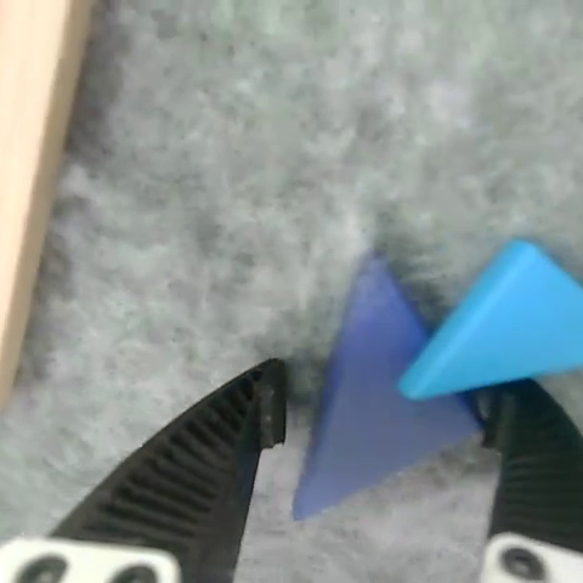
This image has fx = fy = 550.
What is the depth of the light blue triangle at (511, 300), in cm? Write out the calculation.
Actual size ≈ 2.4 cm
Endpoints: (502, 250), (526, 378)
Size in the image = √((526 - 502)² + (378 - 250)²) = 130 px
Depth = focal length · actual size / size in the image = 550 · 2.4 / 130 = 10.2 cm
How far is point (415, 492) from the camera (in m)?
0.131
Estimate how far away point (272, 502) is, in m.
0.136
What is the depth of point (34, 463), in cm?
13.4
